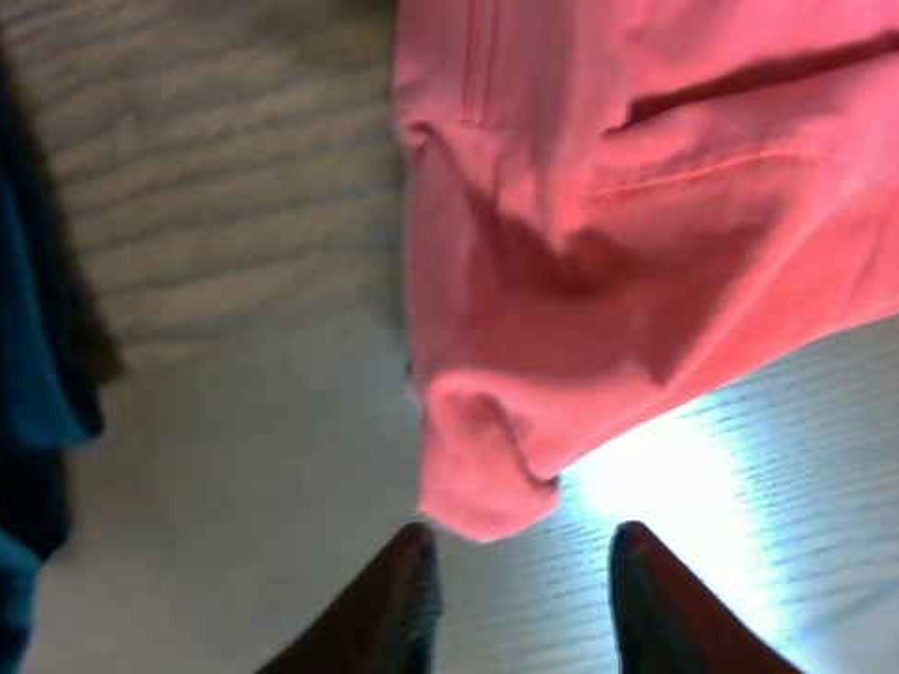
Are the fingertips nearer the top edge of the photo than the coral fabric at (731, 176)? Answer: No
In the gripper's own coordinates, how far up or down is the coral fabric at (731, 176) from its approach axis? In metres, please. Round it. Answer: 0.04m up
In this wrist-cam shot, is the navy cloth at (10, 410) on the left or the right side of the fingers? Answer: Left
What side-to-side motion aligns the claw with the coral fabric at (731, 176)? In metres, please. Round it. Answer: 0.06m to the right
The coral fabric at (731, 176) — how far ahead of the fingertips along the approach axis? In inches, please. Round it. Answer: Roughly 4in
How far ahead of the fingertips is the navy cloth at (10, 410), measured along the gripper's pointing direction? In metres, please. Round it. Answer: Roughly 0.08m
